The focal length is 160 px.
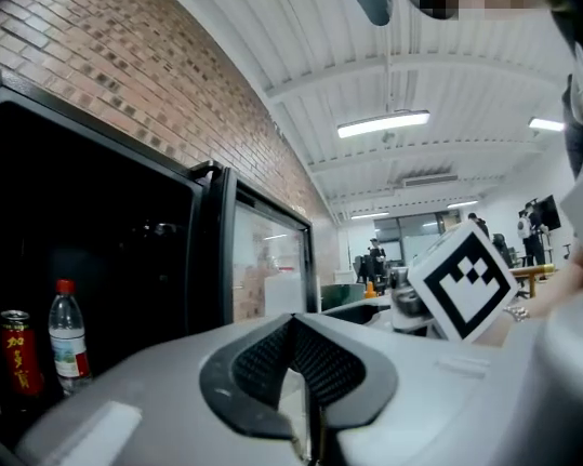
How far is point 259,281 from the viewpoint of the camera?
329 mm

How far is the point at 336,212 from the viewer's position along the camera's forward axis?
4.370 metres

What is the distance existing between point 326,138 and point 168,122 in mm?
2437

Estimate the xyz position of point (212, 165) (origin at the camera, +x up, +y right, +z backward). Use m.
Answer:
(0.114, -0.133, -0.250)

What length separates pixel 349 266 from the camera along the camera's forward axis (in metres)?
4.304

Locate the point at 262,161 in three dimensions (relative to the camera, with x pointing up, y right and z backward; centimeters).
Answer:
(58.1, -23.5, -125.9)

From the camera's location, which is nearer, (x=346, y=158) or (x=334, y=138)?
(x=334, y=138)

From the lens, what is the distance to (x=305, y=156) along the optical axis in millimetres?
2838

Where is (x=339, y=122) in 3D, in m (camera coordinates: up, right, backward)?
(1.613, 0.701, -2.101)

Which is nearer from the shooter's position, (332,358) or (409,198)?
(332,358)

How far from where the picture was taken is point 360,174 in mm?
3347

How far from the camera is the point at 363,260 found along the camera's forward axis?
3452 mm

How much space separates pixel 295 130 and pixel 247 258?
8.227 feet

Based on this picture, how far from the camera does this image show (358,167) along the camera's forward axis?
3097mm

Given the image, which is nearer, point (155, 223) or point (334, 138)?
point (155, 223)

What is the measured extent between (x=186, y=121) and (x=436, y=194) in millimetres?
5228

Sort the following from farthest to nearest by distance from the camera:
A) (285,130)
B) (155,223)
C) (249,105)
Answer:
1. (285,130)
2. (249,105)
3. (155,223)

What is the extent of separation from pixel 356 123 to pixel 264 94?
1080 millimetres

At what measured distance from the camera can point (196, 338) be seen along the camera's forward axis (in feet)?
0.213

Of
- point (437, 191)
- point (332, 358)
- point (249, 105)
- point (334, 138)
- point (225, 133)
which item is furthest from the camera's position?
point (437, 191)

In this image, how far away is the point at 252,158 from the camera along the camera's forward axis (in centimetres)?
112.9

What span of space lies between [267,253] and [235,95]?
1.262m

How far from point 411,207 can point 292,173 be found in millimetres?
3718
